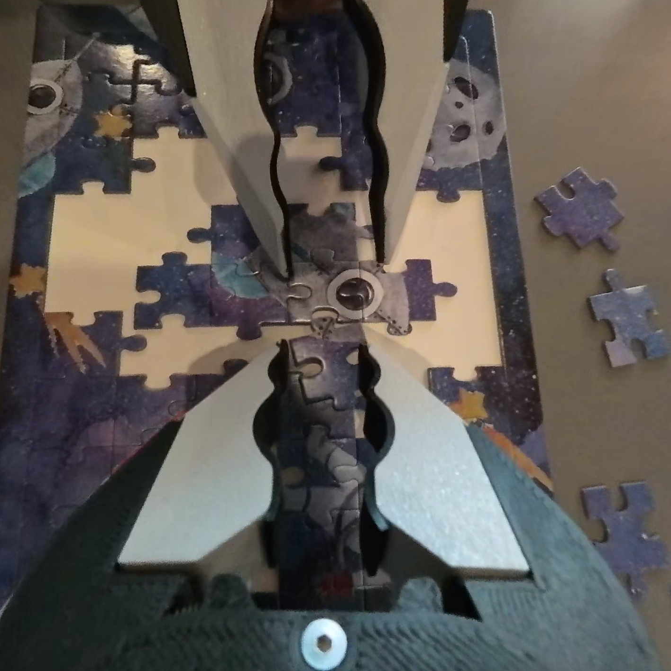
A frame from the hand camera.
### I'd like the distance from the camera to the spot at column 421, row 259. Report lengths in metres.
0.172 metres

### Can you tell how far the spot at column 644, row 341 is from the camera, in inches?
6.5 inches

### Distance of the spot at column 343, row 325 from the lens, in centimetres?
16.1 centimetres

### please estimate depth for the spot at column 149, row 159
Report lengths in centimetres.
17.7 centimetres

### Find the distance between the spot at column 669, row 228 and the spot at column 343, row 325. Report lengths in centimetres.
15.5 centimetres

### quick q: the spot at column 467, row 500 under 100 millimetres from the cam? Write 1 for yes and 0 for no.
1

